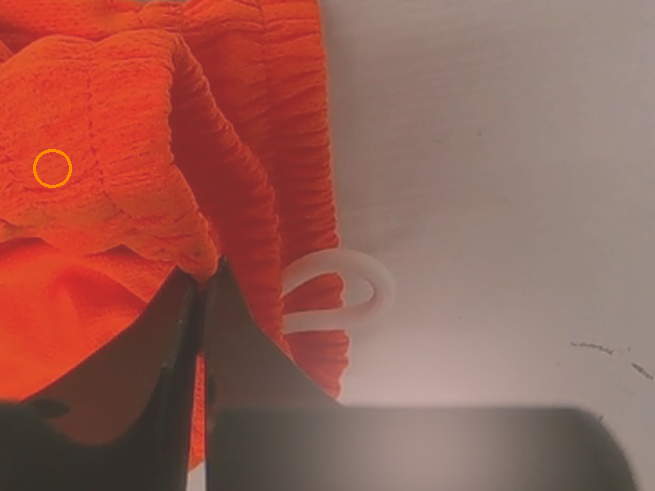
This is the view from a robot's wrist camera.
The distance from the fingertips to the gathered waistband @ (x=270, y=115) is 55 mm.
